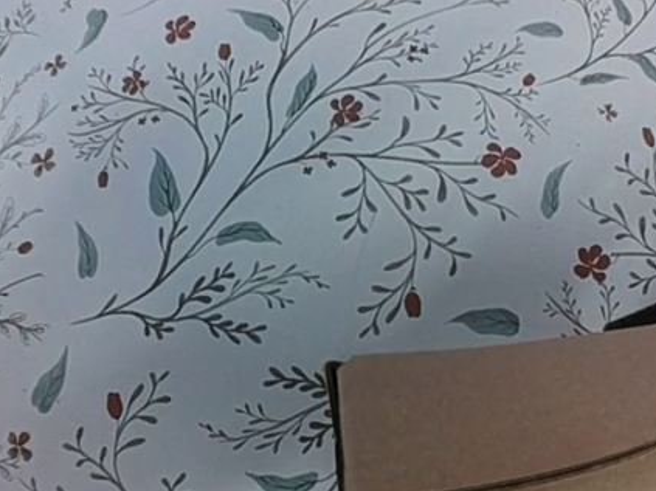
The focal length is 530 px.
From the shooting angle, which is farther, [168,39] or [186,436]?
[168,39]

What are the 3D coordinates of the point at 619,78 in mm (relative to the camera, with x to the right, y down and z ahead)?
(153, -90, 241)

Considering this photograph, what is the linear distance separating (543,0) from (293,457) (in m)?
0.260

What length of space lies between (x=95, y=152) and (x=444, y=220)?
0.533 ft

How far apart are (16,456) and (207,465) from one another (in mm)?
92

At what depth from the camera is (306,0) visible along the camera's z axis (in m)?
0.248

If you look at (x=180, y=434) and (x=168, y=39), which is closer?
(x=180, y=434)

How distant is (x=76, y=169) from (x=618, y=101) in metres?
0.269

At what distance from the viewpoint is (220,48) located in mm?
241

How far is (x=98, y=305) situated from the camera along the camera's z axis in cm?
21.4

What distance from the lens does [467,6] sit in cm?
24.8

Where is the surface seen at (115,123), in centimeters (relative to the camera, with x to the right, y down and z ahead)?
(-10.1, -5.8, 23.3)

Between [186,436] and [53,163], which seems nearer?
[186,436]

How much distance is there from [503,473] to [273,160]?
0.611 feet

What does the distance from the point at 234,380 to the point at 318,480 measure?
0.175 feet

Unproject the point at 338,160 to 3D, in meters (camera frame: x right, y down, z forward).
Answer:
(0.005, -0.037, 0.228)

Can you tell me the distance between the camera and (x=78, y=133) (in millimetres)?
232

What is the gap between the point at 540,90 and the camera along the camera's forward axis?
0.779ft

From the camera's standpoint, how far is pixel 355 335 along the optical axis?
0.212m

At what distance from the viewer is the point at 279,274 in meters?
0.217

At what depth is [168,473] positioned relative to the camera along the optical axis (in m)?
0.199
